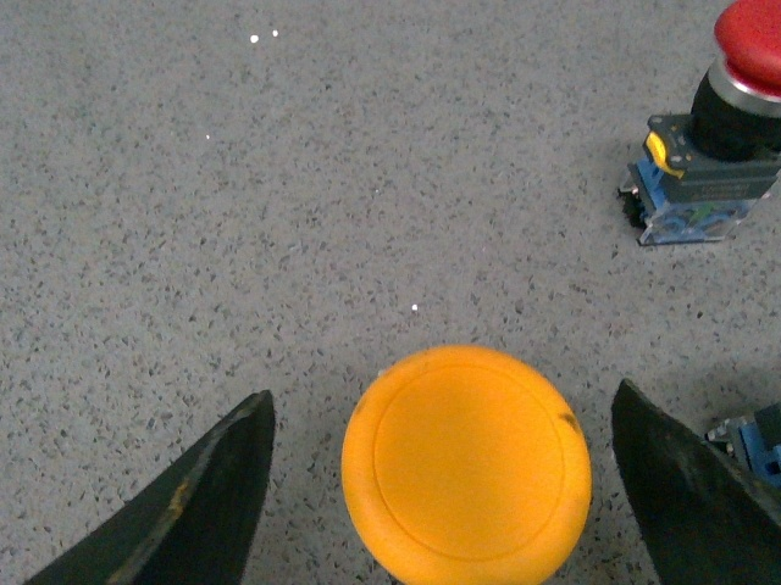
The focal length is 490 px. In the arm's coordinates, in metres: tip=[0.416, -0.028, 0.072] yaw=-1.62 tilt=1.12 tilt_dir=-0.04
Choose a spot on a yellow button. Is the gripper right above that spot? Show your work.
Yellow button: pixel (466, 461)
Where the gripper would land: (432, 402)
Offset right in the image ~ 0.003 m
Offset up in the image ~ -0.019 m
Image right, in the arm's axes = (cos(yaw), sin(yaw)) = (cos(-1.62), sin(-1.62)) = (-0.049, -0.999)
Image up, in the arm's axes = (-sin(yaw), cos(yaw)) = (0.999, -0.049)
Move = offset right * image right + offset up * image up = 0.003 * (-0.049, -0.999) + (-0.019) * (0.999, -0.049) = (-0.019, -0.002) m
Goal = tip + move = (0.416, -0.028) + (-0.019, -0.002) = (0.397, -0.030) m
Length of the move = sqrt((-0.019)**2 + (-0.002)**2) = 0.019 m
Lined up (within 0.02 m)? 0.019 < 0.02, so yes
